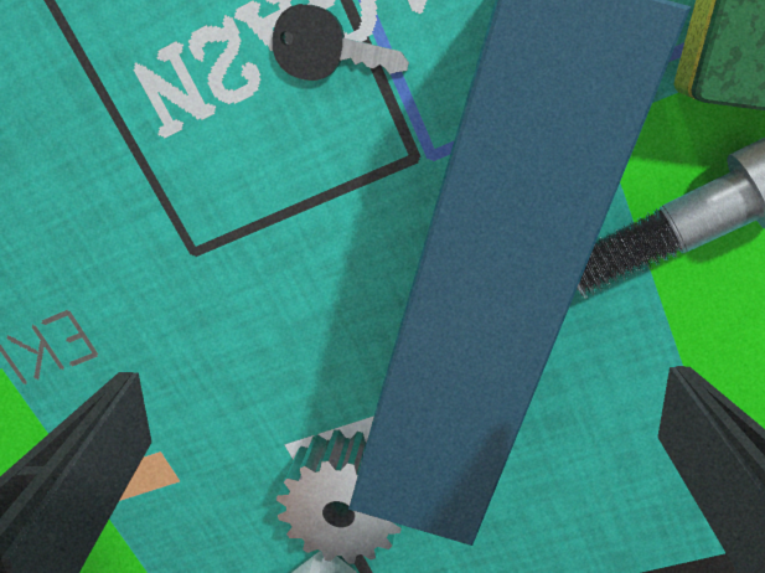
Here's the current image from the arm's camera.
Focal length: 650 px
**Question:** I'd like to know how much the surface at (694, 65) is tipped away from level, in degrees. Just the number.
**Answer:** 90

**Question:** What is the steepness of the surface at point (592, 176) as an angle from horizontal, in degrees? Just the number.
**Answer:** 0

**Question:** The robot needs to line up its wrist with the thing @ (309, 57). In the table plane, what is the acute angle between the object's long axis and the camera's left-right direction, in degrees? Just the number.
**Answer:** 12

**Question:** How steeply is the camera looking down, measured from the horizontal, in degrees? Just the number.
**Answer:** 66

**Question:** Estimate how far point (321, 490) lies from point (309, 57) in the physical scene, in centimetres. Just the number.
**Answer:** 15.0

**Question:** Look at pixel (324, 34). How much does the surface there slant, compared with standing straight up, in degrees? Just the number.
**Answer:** 90

